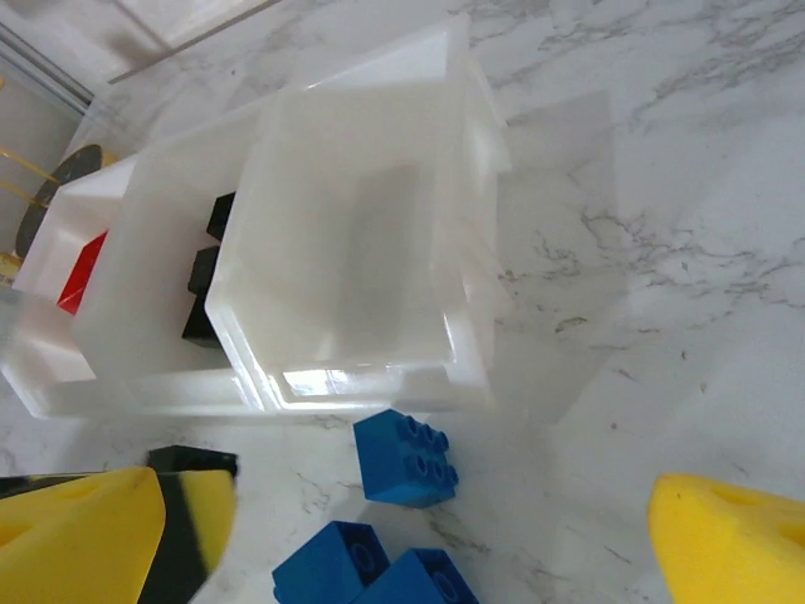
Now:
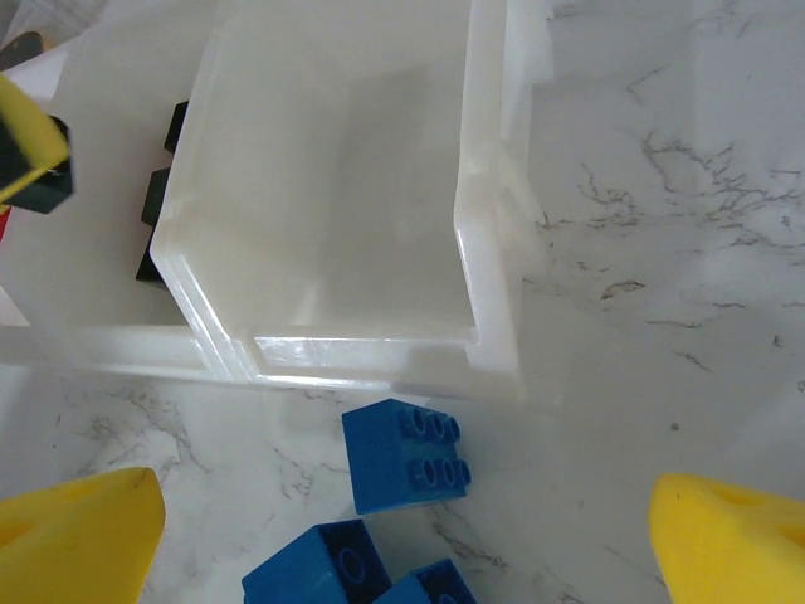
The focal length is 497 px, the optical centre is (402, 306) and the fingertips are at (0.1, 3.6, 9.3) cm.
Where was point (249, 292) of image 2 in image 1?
[279, 338]
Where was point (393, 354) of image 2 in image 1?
[392, 377]
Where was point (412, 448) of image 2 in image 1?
[408, 448]
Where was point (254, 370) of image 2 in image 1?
[283, 400]
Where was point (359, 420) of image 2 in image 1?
[365, 427]
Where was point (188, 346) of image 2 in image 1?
[229, 385]
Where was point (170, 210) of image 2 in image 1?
[221, 274]
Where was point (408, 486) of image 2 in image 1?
[405, 474]
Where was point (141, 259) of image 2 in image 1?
[186, 321]
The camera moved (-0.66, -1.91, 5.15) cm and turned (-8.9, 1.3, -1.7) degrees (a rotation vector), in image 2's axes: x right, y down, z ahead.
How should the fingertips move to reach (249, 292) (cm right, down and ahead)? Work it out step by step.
In image 1: (279, 338)
Lens distortion: small
With the camera's turn undone = (279, 338) rotated by (8.9, -1.3, 1.7) degrees = (267, 257)
Parallax in y = 257 - 292 = -35 px
Pixels from centre = 257 - 306 = -49 px
Depth = (focal length * move down - pixels from centre * move ahead) / parallax = (497 * (-1.91) - (-49) * 5.15) / (-35) = (-949.27 - (-252.35)) / (-35) = -696.92 / (-35) = 19.9 cm
Right of the camera = (x - centre x) * depth / focal length = (249 - 402) * 19.9 / 497 = -6.1 cm
Down from the camera = (y - centre y) * depth / focal length = (292 - 306) * 19.9 / 497 = -0.6 cm
From the fingertips = (right, down, depth) - fingertips = (-6.1, -0.6, 19.9) - (0.1, 3.6, 9.3) = (-6.2, -4.2, 10.6) cm
If I closed now, would that point be between the fingertips? no
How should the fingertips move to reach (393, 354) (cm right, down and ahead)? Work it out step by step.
In image 1: (392, 377)
Lens distortion: small
With the camera's turn undone = (392, 377) rotated by (8.9, -1.3, 1.7) degrees = (380, 299)
Parallax in y = 299 - 354 = -55 px
Pixels from centre = 299 - 306 = -7 px
Depth = (focal length * move down - pixels from centre * move ahead) / parallax = (497 * (-1.91) - (-7) * 5.15) / (-55) = (-949.27 - (-36.05)) / (-55) = -913.22 / (-55) = 16.6 cm
Right of the camera = (x - centre x) * depth / focal length = (393 - 402) * 16.6 / 497 = -0.3 cm
Down from the camera = (y - centre y) * depth / focal length = (354 - 306) * 16.6 / 497 = 1.6 cm
From the fingertips = (right, down, depth) - fingertips = (-0.3, 1.6, 16.6) - (0.1, 3.6, 9.3) = (-0.4, -2.0, 7.3) cm
If I closed now, would that point be between the fingertips? no
